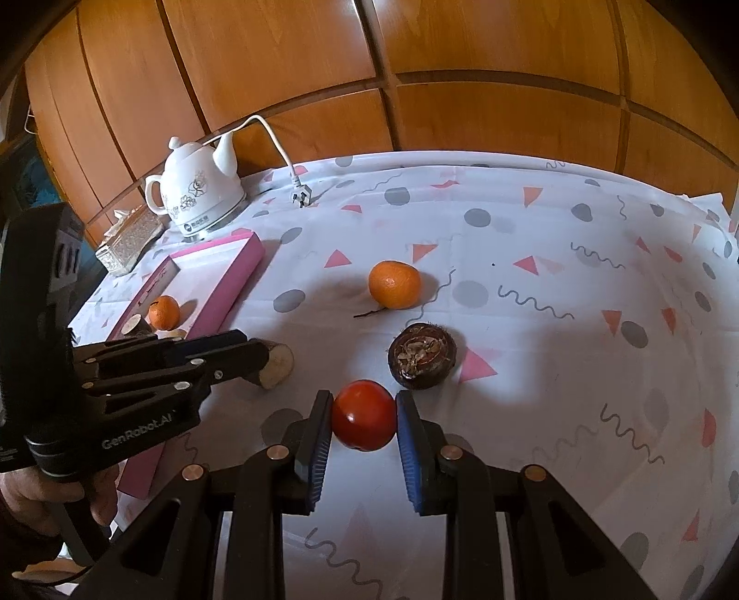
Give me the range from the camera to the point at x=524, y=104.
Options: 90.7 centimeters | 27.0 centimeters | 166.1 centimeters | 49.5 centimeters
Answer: 27.0 centimeters
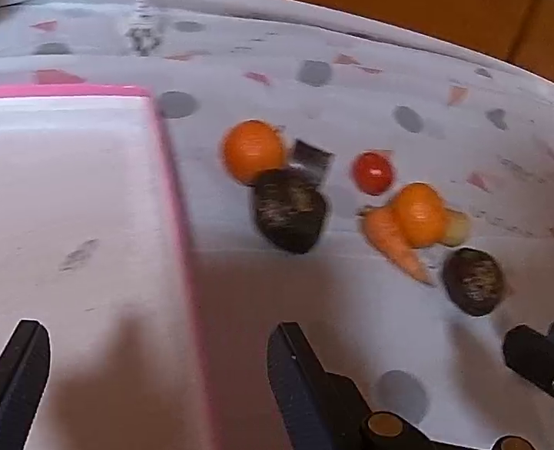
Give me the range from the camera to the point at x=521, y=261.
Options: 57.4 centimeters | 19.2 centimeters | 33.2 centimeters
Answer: 33.2 centimeters
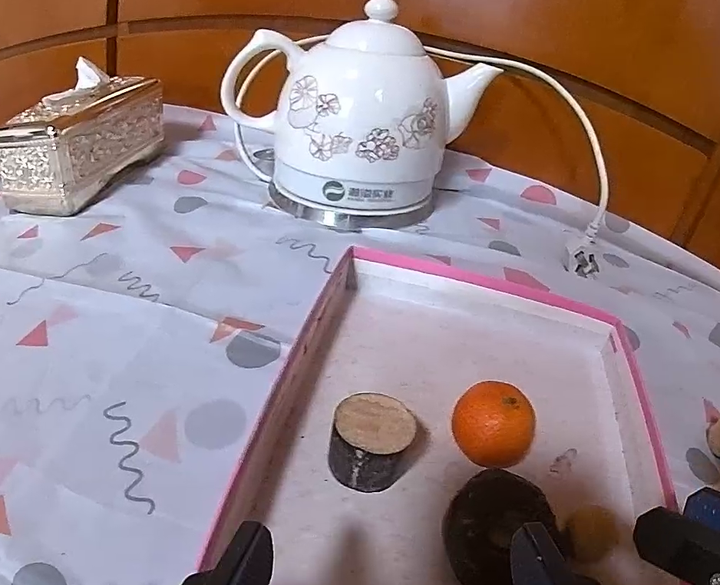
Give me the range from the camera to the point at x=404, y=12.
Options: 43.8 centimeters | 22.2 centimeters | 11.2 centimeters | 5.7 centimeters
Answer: 43.8 centimeters
